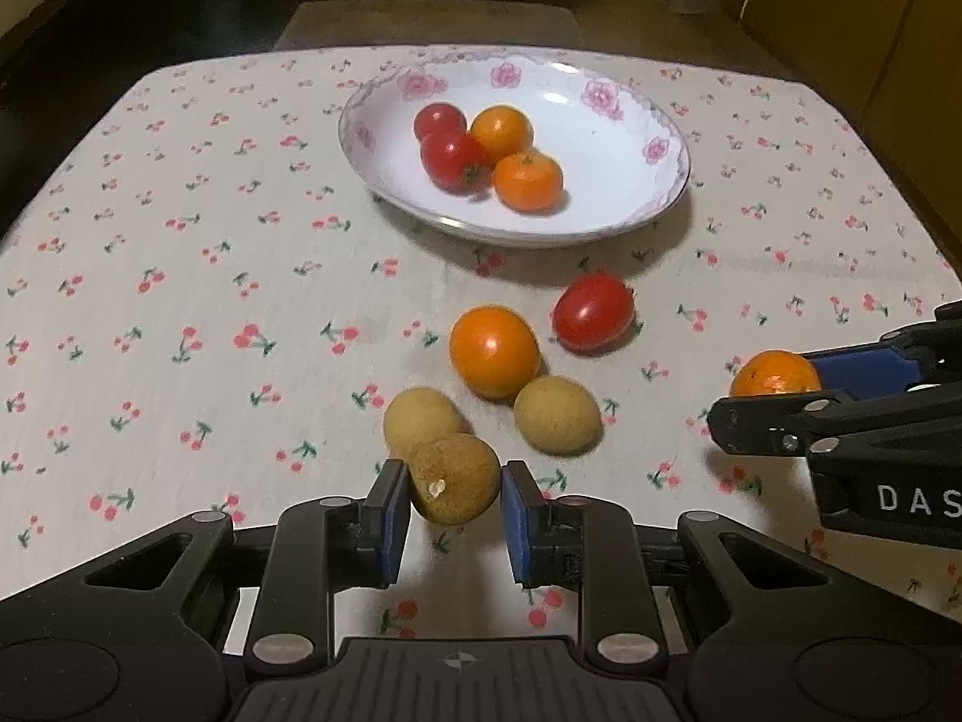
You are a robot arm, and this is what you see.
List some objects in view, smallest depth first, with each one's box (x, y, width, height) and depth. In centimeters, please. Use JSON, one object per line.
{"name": "red tomato", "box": [552, 272, 82, 80], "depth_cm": 23.2}
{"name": "red tomato", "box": [421, 131, 67, 61], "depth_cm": 28.1}
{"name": "red tomato", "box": [413, 102, 54, 40], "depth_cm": 30.3}
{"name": "white floral bowl", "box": [339, 48, 350, 199], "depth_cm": 31.8}

